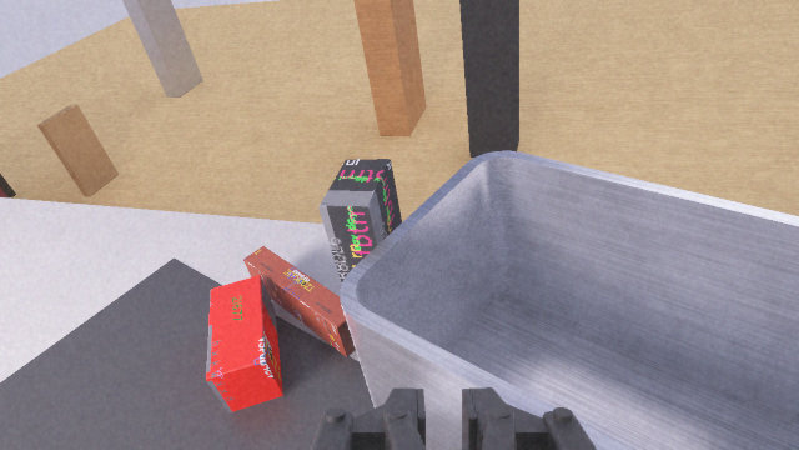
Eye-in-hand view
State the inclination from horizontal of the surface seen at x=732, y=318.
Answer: Approx. 90°
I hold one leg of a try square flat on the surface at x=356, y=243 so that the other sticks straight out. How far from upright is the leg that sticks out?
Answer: Approx. 90°
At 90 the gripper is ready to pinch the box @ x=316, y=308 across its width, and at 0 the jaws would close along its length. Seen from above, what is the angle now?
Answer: Approx. 43°
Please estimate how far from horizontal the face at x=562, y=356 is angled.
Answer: Approx. 0°
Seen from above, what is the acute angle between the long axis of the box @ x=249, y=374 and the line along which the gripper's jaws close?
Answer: Approx. 74°
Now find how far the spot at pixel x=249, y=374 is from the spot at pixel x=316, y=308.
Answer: Approx. 7 centimetres
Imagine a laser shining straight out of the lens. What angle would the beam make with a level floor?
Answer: Approx. 38°
